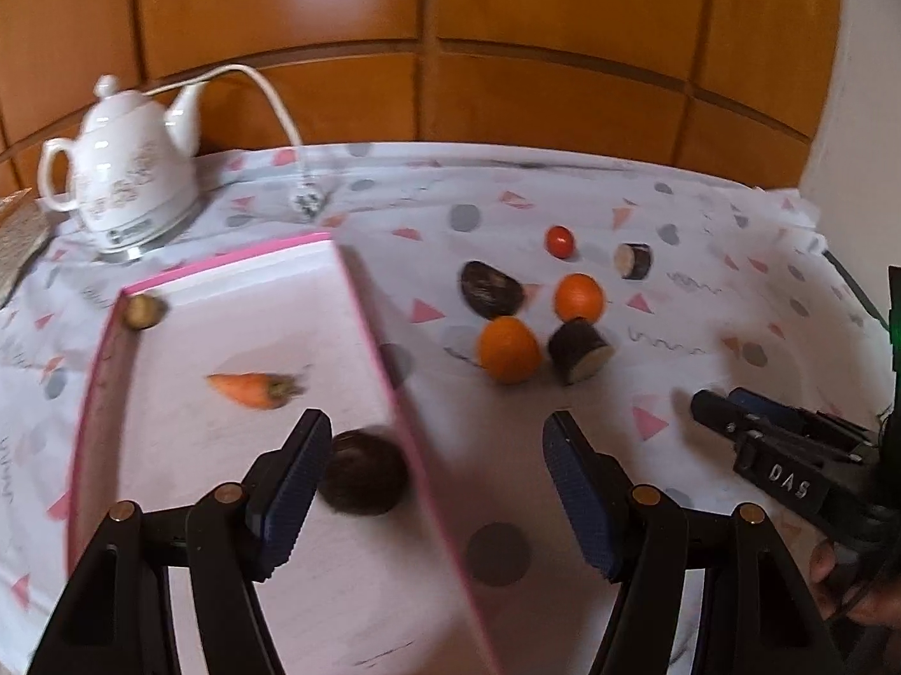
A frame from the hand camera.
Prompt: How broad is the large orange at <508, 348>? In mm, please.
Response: It measures about 39 mm.

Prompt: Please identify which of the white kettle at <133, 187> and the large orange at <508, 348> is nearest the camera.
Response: The large orange sits closer.

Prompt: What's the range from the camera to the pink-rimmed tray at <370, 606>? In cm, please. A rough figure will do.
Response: Looks like 13 cm.

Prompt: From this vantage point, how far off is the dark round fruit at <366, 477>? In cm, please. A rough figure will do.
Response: I'd estimate 16 cm.

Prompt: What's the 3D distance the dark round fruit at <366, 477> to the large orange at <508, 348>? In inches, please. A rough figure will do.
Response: Just about 4 in.

